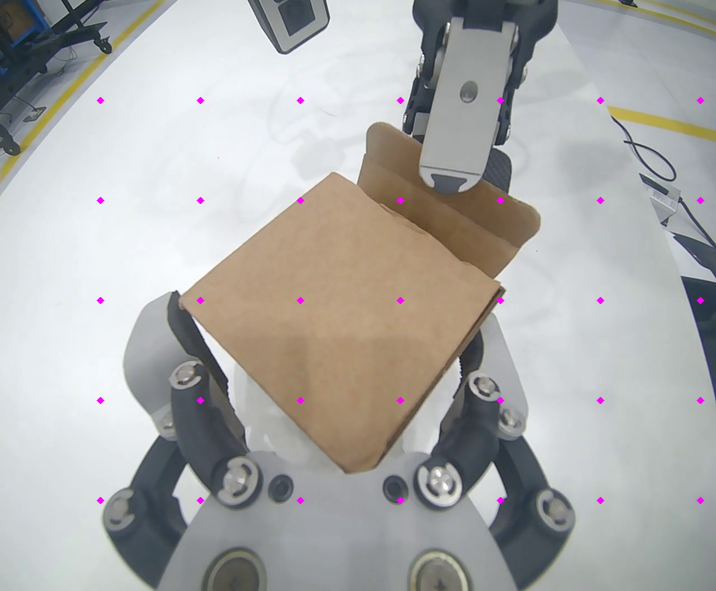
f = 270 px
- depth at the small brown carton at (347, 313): 8.8 cm
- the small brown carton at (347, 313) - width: 9.9 cm
